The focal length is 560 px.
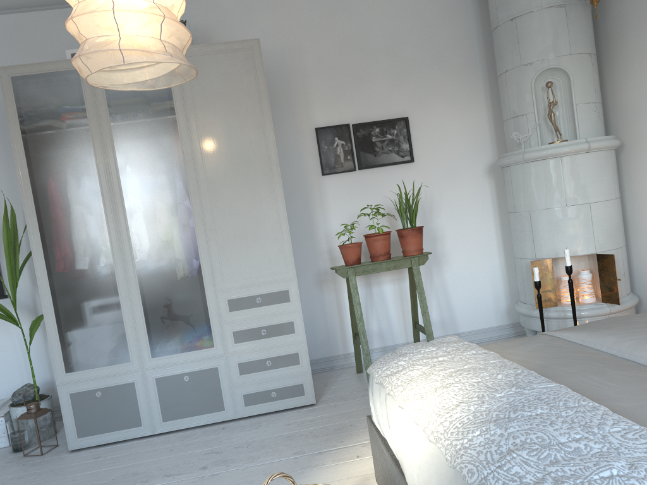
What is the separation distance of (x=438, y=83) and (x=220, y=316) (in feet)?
7.65

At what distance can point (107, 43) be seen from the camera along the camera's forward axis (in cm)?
146

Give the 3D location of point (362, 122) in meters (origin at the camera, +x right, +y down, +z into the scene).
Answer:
(0.28, -0.93, 4.02)

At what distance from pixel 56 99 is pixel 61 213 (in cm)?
129

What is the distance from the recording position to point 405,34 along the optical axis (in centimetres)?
407

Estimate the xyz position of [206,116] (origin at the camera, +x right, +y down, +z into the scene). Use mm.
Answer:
(-665, -778, 3195)

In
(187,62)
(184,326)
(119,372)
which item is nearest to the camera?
(187,62)

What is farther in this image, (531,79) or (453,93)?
(453,93)

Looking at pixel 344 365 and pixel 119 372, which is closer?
pixel 119 372

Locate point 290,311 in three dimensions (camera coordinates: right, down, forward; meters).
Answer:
(-0.19, 0.34, 3.31)

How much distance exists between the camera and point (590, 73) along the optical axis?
3.53m

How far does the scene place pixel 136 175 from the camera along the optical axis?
575 cm

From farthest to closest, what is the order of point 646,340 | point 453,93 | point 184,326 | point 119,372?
point 184,326 > point 453,93 > point 119,372 > point 646,340

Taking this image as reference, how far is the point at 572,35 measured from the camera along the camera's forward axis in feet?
11.4

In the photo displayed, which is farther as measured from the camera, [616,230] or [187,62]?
[616,230]

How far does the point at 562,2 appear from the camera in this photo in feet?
11.3

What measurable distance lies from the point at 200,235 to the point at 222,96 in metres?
0.80

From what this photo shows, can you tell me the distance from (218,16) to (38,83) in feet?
10.8

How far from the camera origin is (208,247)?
127 inches

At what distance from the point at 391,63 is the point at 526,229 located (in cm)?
153

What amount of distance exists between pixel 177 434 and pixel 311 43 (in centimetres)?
275

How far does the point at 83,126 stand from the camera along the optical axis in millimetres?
5856

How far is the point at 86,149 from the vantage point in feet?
19.7
